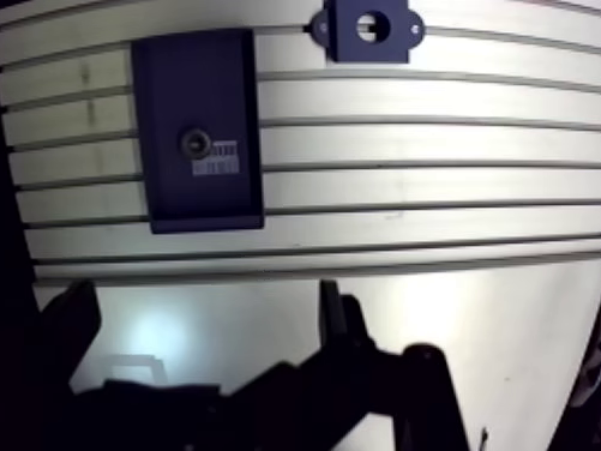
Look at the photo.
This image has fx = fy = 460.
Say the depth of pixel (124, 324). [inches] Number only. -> 21.5
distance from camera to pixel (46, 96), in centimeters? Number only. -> 45.2
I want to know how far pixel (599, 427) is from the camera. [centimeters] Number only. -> 185.3
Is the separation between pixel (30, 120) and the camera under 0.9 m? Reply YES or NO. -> YES
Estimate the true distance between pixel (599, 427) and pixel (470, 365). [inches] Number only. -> 79.2
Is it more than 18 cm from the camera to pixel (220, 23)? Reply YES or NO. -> YES
